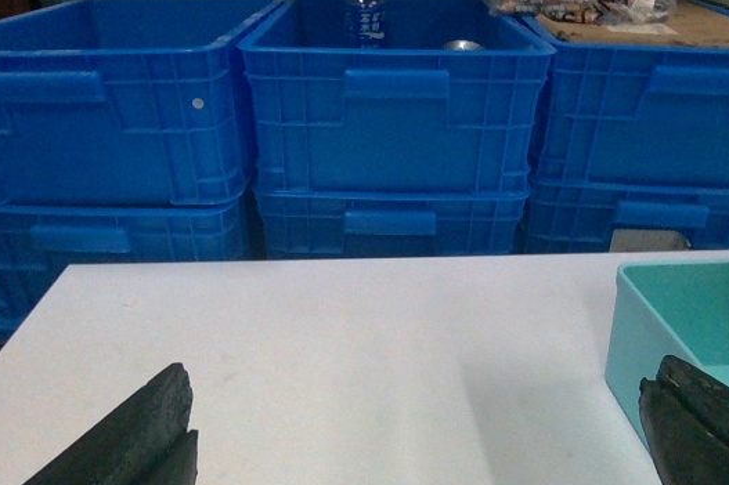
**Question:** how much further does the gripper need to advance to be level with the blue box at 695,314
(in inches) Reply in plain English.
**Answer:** To be level with the blue box at 695,314, the gripper must still advance 10.4 inches.

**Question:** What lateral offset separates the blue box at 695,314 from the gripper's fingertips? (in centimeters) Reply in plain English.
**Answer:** Lining my fingers up with the blue box at 695,314 takes a sideways move of 24.0 centimeters to the right.

